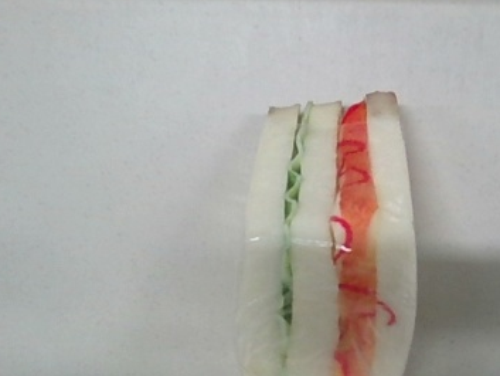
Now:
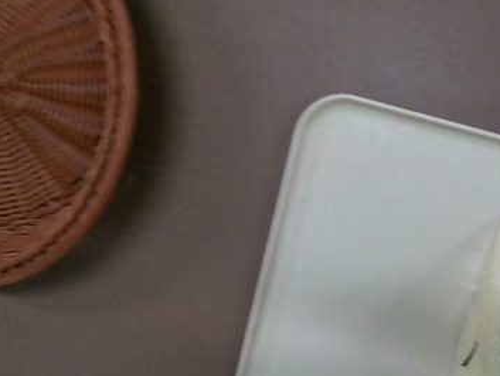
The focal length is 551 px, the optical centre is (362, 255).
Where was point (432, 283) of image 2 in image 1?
[184, 260]
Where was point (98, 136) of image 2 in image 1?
out of view
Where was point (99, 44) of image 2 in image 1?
out of view
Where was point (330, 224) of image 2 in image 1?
out of view
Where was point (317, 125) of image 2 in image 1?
out of view
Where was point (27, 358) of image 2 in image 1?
out of view
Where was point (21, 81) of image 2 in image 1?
out of view
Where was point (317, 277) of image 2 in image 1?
out of view
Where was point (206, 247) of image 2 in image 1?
out of view
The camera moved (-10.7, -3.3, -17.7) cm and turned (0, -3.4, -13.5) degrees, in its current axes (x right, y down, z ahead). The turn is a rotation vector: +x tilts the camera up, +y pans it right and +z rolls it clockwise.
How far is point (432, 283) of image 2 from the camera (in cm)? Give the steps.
In image 1: (184, 260)
Lens distortion: small
Without the rotation = (184, 260) rotated by (0, 3.4, 13.5) degrees = (223, 223)
Parallax in x = 223 - 432 = -209 px
Pixels from centre = 223 - 362 = -139 px
Depth = (focal length · move right - pixels from centre · move ahead) / parallax = (551 · (-10.7) - (-139) · (-17.7)) / (-209) = (-5895.7 - 2460.3) / (-209) = -8356 / (-209) = 40.0 cm
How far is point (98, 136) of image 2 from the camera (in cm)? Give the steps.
In image 1: out of view, so can't triangulate
Depth by eye ≈ 39.7 cm
